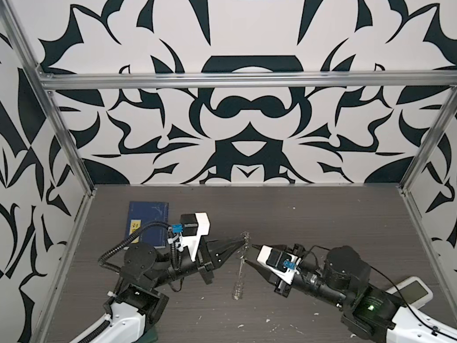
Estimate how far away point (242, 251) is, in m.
0.666
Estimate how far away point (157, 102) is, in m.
1.014
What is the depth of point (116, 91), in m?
0.986
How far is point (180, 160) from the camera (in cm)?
118.7
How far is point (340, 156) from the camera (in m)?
1.187
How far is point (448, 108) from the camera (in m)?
1.009
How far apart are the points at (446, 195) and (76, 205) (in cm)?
126.0
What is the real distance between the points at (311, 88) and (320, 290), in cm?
65.7
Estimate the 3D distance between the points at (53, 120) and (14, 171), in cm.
24.0
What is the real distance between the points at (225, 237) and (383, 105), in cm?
72.6
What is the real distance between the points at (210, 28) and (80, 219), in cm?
76.9
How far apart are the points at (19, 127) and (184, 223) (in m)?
0.634
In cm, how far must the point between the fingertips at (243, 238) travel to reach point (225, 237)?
3.7
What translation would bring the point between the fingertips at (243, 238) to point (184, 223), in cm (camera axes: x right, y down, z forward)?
-10.3, -3.2, -9.8
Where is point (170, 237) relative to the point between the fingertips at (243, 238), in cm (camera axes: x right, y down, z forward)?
-12.8, -0.6, -8.1
